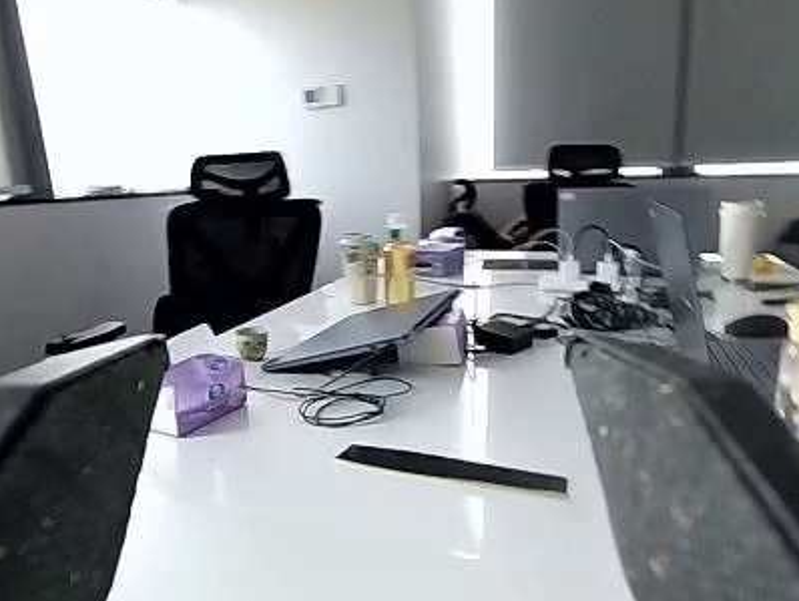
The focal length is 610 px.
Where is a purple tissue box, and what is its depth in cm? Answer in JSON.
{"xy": [205, 386], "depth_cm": 69.0}
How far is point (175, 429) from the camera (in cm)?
66.7
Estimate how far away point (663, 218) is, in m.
0.839
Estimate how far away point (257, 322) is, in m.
1.152
